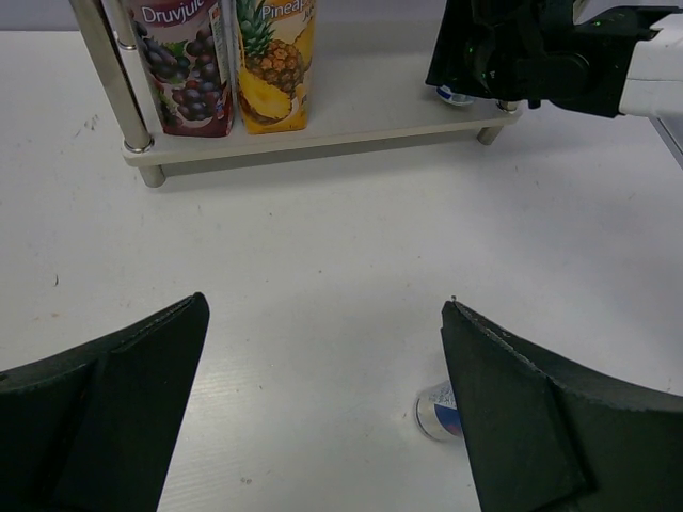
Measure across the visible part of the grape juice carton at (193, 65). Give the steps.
Real size ≈ 7.3 cm
Opposite edges: (146, 71), (227, 62)
Apparent size = √((227 - 146)² + (71 - 62)²) = 81 px
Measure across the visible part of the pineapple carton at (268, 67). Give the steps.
Real size ≈ 6.8 cm
Opposite edges: (238, 67), (310, 67)
Apparent size = 310 - 238 = 72 px
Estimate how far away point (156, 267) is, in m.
0.45
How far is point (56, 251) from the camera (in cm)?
44.3
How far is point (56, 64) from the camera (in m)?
0.55
